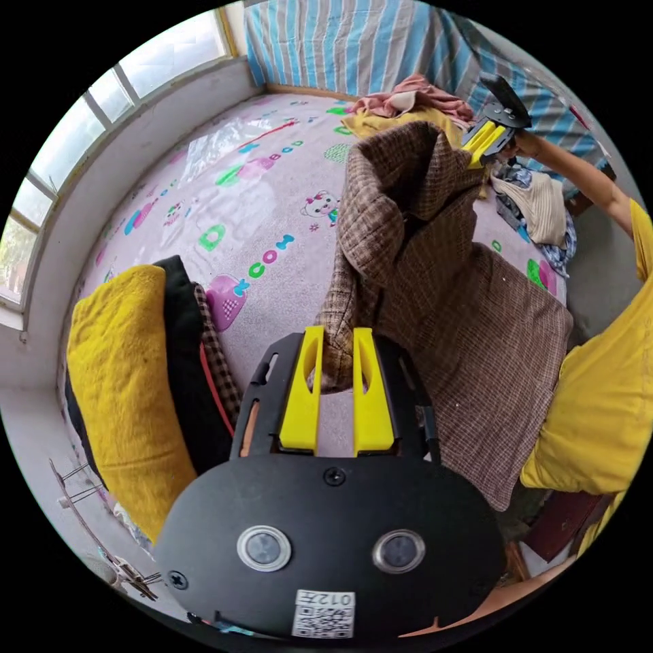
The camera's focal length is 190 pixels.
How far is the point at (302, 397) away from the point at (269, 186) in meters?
0.594 m
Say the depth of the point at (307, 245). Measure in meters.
0.397 m
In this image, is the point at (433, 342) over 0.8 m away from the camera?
no
